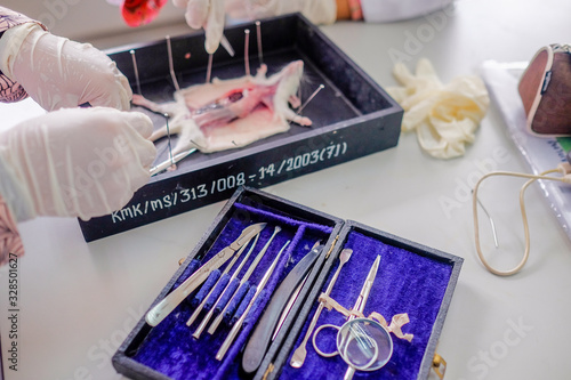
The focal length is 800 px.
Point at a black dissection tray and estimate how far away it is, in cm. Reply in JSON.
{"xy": [274, 155], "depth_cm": 70.8}
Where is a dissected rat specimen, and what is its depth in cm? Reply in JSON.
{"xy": [231, 111], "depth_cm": 78.1}
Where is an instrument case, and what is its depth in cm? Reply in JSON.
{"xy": [304, 228], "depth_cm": 66.5}
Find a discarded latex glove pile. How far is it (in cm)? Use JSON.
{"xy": [440, 108], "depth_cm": 80.0}
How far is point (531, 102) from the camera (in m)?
0.775
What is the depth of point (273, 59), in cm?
87.8
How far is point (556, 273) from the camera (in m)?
0.674
